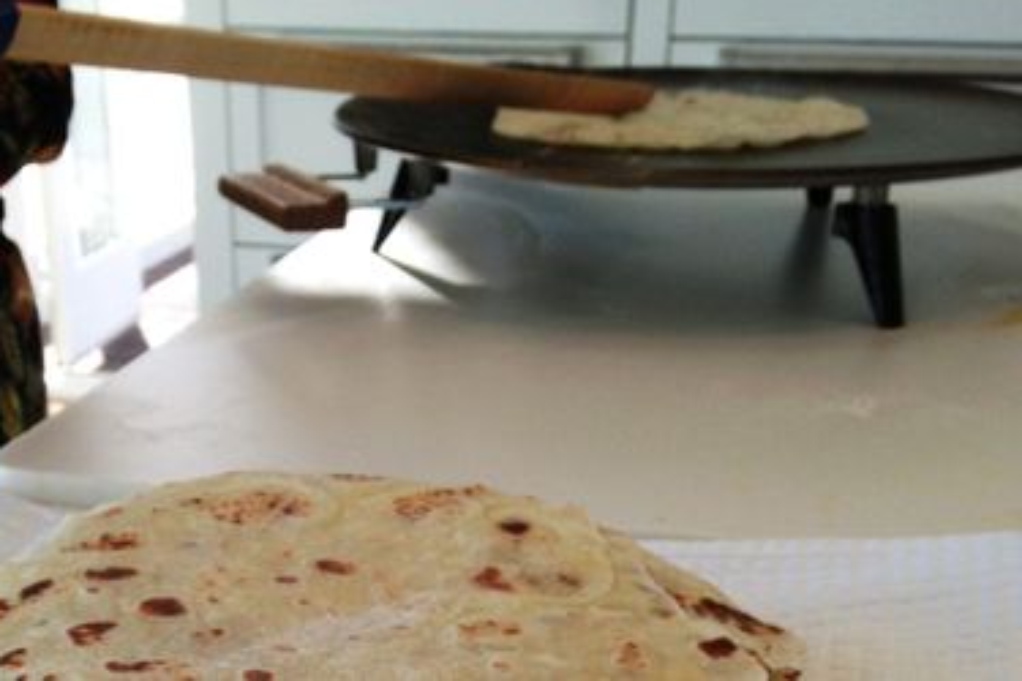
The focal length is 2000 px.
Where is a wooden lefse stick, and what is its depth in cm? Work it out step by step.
Position in the image: (306, 66)
Opposite edges: (17, 34), (649, 99)
Size in pixels = sqrt((649 - 17)^2 + (99 - 34)^2) = 635 px
Real size ≈ 31.5 cm
Distance = focal length * real size / size in pixels = 2000 * 31.5 / 635 = 99.2 cm
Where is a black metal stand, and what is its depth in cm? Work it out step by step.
Position in the image: (876, 249)
Opposite edges: (859, 189), (892, 328)
Size in pixels = sqrt((892 - 859)^2 + (328 - 189)^2) = 143 px
Real size ≈ 7.5 cm
Distance = focal length * real size / size in pixels = 2000 * 7.5 / 143 = 104.9 cm
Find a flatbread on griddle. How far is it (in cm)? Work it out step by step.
Position in the image: (690, 123)
Opposite edges: (494, 129), (865, 118)
Size in pixels = sqrt((865 - 494)^2 + (129 - 118)^2) = 371 px
Real size ≈ 21.9 cm
Distance = focal length * real size / size in pixels = 2000 * 21.9 / 371 = 118.1 cm
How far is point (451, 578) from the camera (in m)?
0.747
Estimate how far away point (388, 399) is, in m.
0.970
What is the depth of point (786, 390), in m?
0.976
